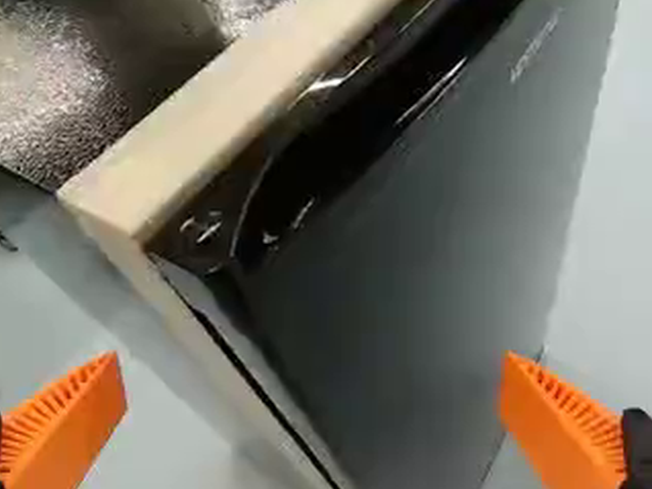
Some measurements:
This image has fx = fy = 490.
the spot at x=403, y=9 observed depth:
21.9 centimeters
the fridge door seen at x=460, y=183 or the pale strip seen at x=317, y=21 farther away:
The fridge door
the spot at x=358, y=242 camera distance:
19.6 centimeters
